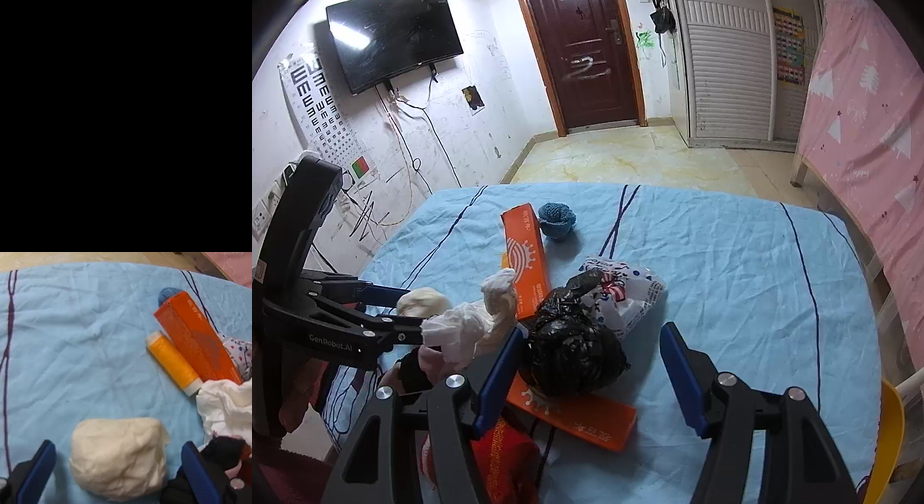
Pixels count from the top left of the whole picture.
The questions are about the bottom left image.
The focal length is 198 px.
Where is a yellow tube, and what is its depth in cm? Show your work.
Pixel: (174, 362)
Edge pixels: (149, 335), (197, 391)
Span in the image = sqrt((197 - 149)^2 + (391 - 335)^2) = 74 px
True span: about 5.8 cm
Distance = focal length * true span / span in the image = 198 * 5.8 / 74 = 15.5 cm
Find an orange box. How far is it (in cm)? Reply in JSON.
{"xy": [198, 338], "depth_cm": 13.2}
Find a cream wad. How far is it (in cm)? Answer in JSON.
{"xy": [118, 458], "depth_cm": 9.8}
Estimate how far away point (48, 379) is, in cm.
13.8
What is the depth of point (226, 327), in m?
0.191
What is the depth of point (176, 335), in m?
0.140
